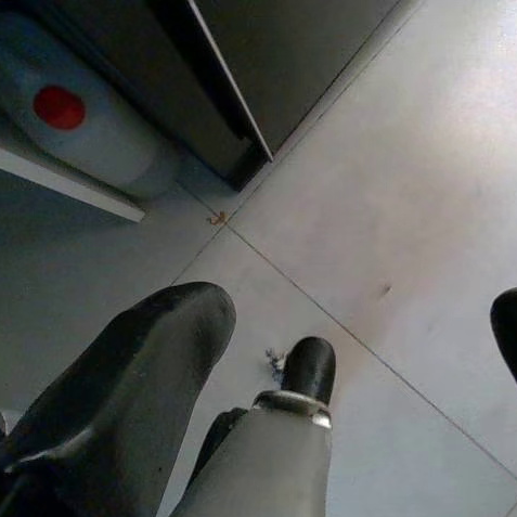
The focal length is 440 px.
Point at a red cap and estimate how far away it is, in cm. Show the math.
Location: (81, 115)
Edges: (49, 125), (70, 91)
Size in the image = sqrt((70 - 49)^2 + (125 - 91)^2) = 40 px
True size ≈ 4.2 cm
Depth = focal length * true size / size in the image = 440 * 4.2 / 40 = 46.2 cm
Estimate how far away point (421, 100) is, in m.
0.66
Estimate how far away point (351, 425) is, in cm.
62.8
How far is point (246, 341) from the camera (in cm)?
65.2
